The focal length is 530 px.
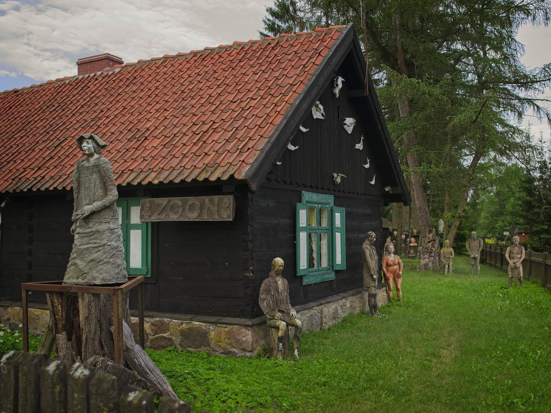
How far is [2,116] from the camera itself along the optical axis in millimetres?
13318

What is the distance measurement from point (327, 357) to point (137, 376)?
3.65 m

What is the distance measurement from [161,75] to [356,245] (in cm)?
594

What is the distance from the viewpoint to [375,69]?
88.6ft

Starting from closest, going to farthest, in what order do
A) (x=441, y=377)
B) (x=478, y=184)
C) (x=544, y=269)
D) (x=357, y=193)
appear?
(x=441, y=377) → (x=357, y=193) → (x=544, y=269) → (x=478, y=184)

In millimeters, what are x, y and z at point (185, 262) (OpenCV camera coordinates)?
(-1484, 928, 8840)

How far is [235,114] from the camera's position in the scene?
9.30 meters

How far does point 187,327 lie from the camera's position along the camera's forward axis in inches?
334

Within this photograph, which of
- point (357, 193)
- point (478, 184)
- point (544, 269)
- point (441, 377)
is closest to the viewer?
point (441, 377)

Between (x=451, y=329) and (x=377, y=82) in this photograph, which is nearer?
(x=451, y=329)

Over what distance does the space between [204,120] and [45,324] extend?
4.82 m

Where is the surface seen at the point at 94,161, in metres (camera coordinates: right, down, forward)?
(-1.96, -0.48, 5.80)

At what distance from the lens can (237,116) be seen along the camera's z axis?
9.20m

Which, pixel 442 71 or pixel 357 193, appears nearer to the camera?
pixel 357 193

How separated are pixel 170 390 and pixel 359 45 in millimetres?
8175

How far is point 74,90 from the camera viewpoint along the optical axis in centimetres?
1316

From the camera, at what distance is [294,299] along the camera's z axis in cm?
969

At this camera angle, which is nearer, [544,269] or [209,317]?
[209,317]

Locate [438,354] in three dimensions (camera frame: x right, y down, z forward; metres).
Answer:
(2.56, 2.31, 8.34)

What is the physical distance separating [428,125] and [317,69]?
19.0 m

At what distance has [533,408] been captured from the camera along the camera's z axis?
19.7 ft

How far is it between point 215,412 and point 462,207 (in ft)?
70.6

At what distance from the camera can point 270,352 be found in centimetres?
804
